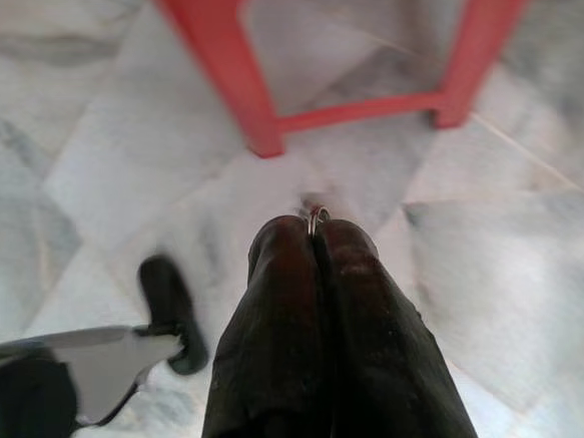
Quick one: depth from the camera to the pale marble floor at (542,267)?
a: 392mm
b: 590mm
b: 590mm
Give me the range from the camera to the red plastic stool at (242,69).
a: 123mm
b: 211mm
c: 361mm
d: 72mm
c: 361mm
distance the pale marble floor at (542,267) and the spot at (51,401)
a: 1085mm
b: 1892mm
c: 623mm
c: 623mm
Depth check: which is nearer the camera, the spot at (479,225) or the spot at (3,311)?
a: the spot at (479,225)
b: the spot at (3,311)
a: the spot at (479,225)
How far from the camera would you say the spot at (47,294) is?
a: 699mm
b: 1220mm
a: 699mm
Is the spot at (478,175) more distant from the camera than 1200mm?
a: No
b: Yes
a: No
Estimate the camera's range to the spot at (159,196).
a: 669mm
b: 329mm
a: 669mm
